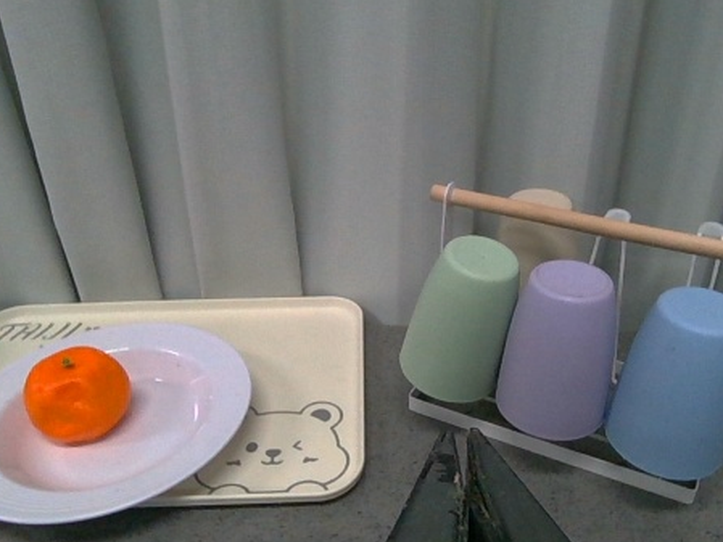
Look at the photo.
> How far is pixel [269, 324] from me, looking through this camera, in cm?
approximately 65.2cm
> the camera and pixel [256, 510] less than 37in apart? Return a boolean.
true
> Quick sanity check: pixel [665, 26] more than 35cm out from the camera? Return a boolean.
true
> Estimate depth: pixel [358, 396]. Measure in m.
approximately 0.544m
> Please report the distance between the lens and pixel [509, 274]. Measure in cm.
approximately 42.0cm
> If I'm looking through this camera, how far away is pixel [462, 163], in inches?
approximately 23.2in
